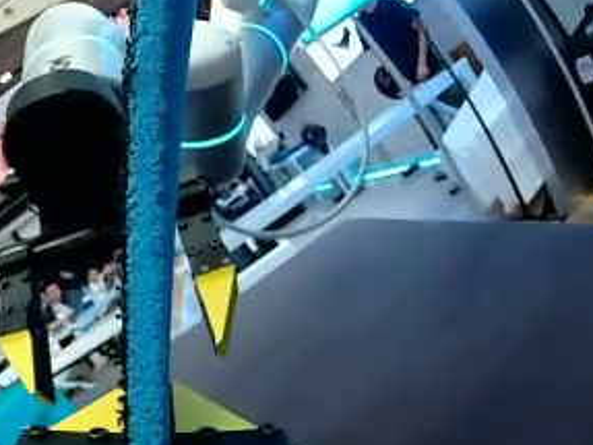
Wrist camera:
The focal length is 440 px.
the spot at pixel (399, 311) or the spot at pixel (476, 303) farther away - the spot at pixel (399, 311)
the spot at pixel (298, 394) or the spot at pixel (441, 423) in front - the spot at pixel (441, 423)
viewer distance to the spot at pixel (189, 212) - 23.7 cm
